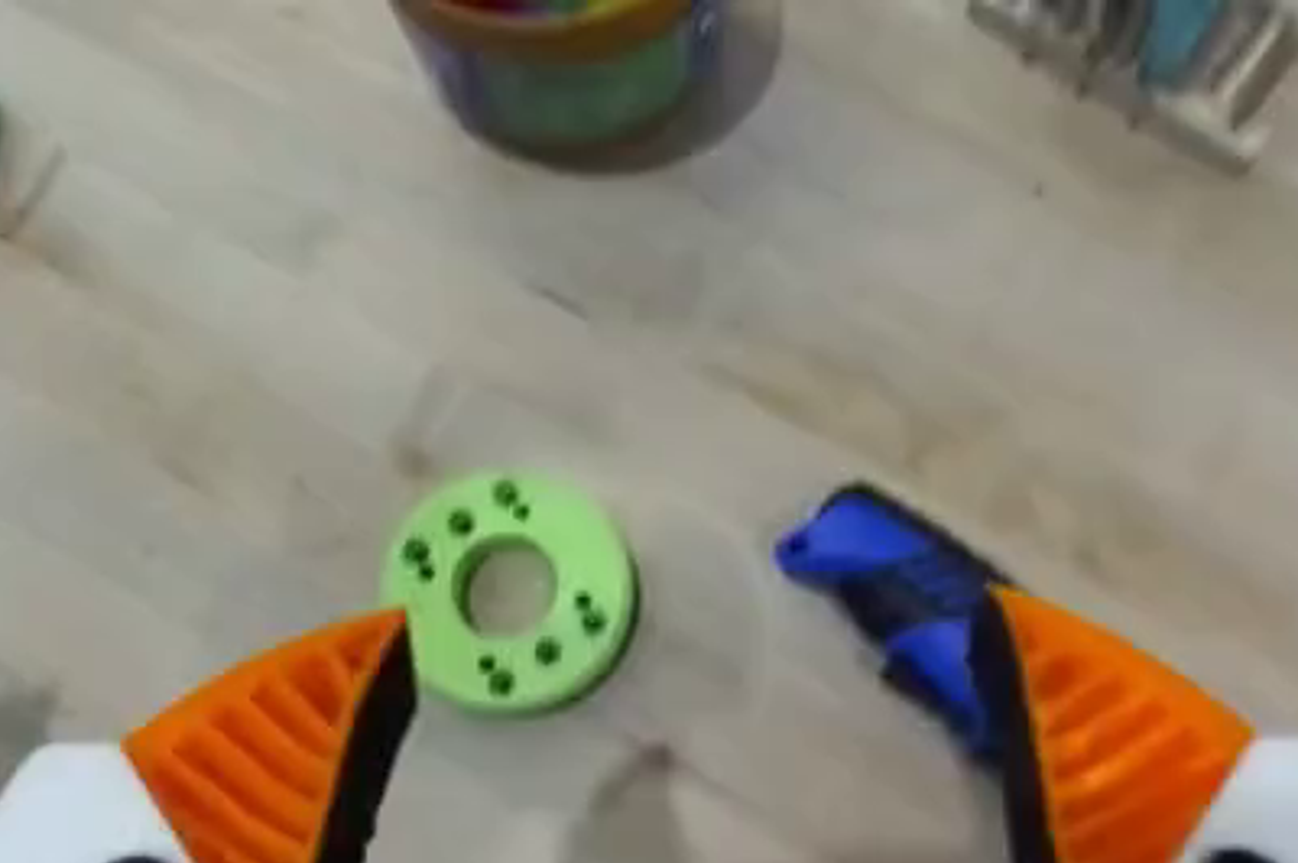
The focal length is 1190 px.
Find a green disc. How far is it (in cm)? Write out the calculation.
Pixel: (527, 669)
Edge pixels: (464, 477), (561, 701)
Span in pixels = sqrt((561 - 464)^2 + (701 - 477)^2) = 244 px
Actual span ≈ 8.9 cm
Depth = focal length * actual span / span in pixels = 1190 * 8.9 / 244 = 43.4 cm
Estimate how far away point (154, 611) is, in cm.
44.4
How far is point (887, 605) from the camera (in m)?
0.40
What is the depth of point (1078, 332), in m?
0.45
